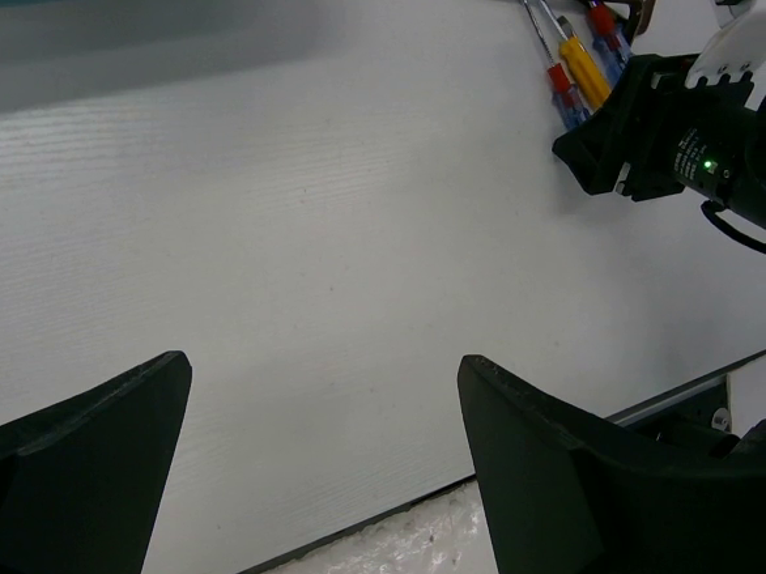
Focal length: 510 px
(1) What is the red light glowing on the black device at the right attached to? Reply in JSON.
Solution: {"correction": "The glowing light is green, not red", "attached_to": "the black robotic device at the right"}
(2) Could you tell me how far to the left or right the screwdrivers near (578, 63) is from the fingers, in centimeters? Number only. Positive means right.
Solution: +20.6
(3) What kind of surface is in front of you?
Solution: A pale, smooth tabletop
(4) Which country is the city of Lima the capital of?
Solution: Lima is the capital of Peru.
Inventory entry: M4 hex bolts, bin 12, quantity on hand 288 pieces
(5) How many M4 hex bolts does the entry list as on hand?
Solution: 288 pieces
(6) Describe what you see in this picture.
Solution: A pale tabletop seen between two dark gripper fingers, with a black robotic device and some screwdrivers near the upper right.
